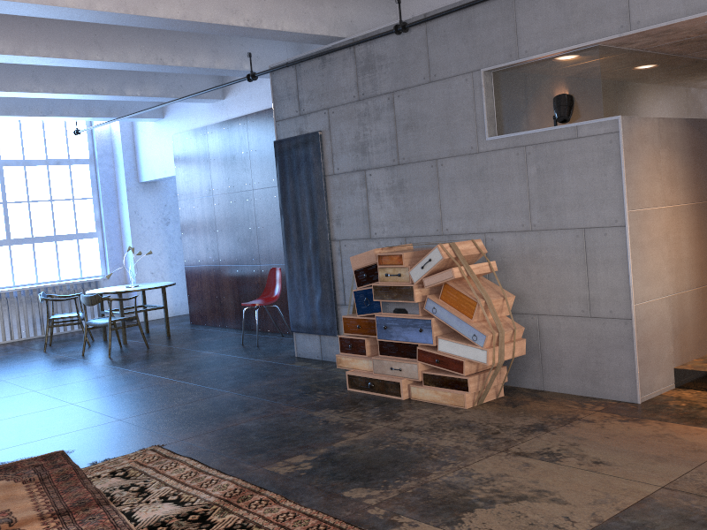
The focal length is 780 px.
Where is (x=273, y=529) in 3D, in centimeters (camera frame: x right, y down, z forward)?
(-41, 136, 406)

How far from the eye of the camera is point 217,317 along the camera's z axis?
12.5 m

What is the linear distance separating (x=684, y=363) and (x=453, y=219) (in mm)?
2276

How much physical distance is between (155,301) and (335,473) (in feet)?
33.3

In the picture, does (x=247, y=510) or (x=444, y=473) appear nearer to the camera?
(x=247, y=510)

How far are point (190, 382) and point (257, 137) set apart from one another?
4.21 metres

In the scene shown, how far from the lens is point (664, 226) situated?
6062 mm

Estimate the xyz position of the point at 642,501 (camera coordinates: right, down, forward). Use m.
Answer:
(1.49, 1.21, 3.99)

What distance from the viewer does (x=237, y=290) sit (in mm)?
11943

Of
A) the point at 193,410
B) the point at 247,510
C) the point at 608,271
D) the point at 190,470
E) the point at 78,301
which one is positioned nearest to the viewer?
the point at 247,510

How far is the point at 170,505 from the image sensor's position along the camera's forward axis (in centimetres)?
451

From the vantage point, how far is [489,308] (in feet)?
19.8

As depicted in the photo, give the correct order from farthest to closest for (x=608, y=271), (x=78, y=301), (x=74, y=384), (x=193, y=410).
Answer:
(x=78, y=301) → (x=74, y=384) → (x=193, y=410) → (x=608, y=271)

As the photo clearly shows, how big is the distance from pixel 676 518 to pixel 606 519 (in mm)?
324

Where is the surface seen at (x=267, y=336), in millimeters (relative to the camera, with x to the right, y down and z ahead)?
(-1194, 1000, 10929)

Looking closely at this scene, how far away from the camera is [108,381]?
8.70m

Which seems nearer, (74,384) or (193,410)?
(193,410)

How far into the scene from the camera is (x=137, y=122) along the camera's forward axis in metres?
14.0

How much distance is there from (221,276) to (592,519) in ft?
29.9

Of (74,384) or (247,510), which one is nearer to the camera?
(247,510)

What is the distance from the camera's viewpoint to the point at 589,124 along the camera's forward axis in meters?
5.86

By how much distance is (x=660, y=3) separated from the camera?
5.33 m

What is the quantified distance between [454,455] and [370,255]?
91.3 inches
